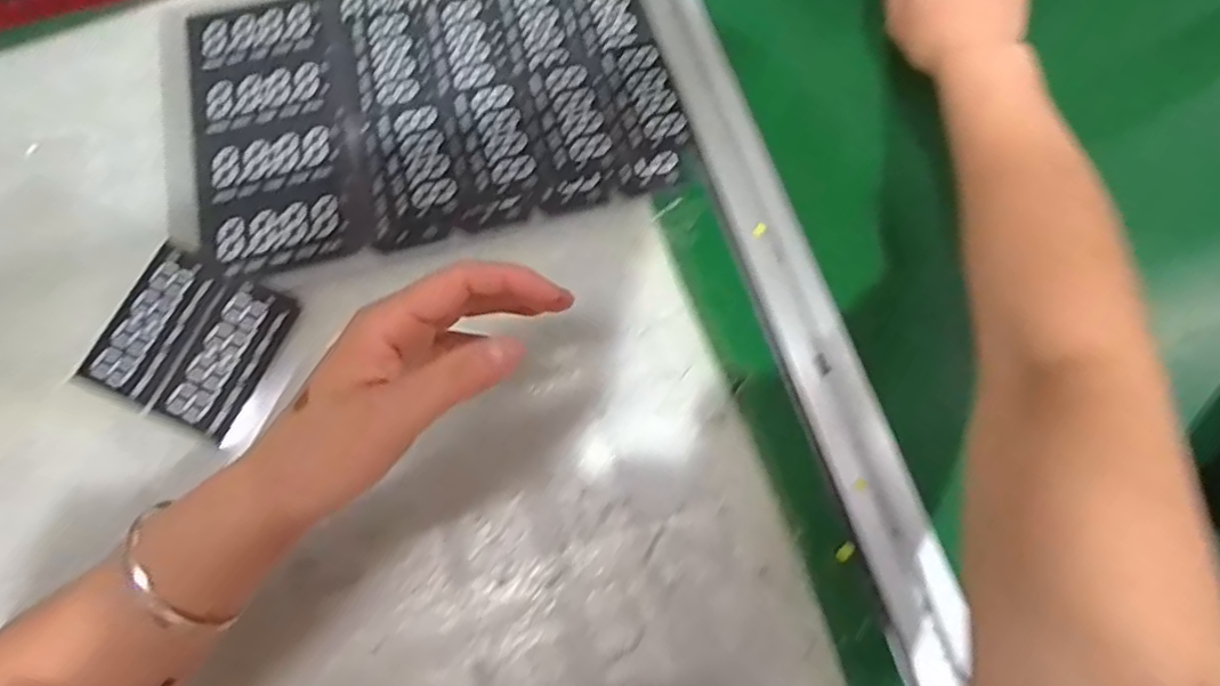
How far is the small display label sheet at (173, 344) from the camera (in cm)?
40.5
